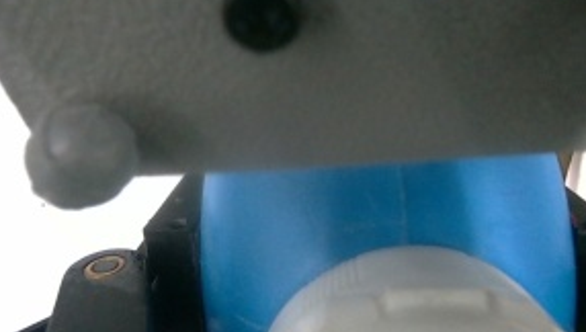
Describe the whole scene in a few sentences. A textured grey surface with a dark round spot and a rounded grey knob fills the top of the view. Below it is a smooth blue object with a whitish, cap-like part in front, flanked by black parts. The background on the left is bright white.
100 millimetres: is the surface at <478, 185> farther than that from the camera? No
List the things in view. A grey textured panel, a grey rounded knob, a blue object, a whitish cap-like part and black mechanical parts.
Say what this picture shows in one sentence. A close-up shows a blue, rounded object with a translucent whitish cap-like part in front of it, below a textured grey surface and beside black parts.
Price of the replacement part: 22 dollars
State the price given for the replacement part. 22 dollars
